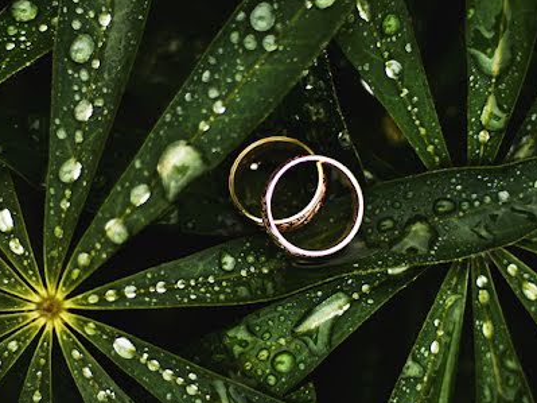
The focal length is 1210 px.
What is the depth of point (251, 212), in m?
0.26
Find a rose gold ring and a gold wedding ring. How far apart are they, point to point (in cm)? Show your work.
Rose gold ring: at (275, 223), depth ≈ 24.6 cm
Gold wedding ring: at (292, 217), depth ≈ 24.7 cm
Difference across the image ≈ 0.4 cm
Depth difference = 24.7 − 24.6 = 0.1 cm
Straight-line distance = √(difference across the image² + depth difference²) = √(0.4² + 0.1²) = 0.4 cm
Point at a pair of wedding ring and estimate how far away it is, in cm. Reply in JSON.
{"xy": [308, 208], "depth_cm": 24.7}
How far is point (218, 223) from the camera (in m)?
0.26
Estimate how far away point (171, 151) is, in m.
0.24
